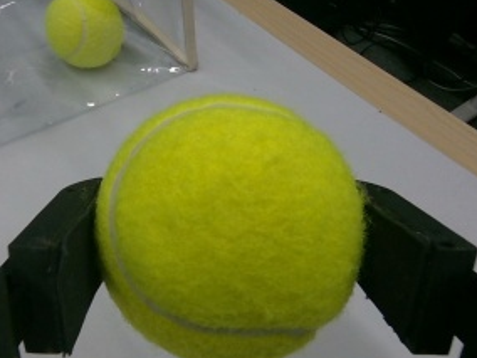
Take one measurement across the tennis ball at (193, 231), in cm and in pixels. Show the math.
True size ≈ 5.8 cm
Endpoints: (96, 231), (361, 231)
Apparent size = 361 - 96 = 265 px
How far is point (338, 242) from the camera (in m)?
0.074
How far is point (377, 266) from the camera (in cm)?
8.2
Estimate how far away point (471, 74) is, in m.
1.491
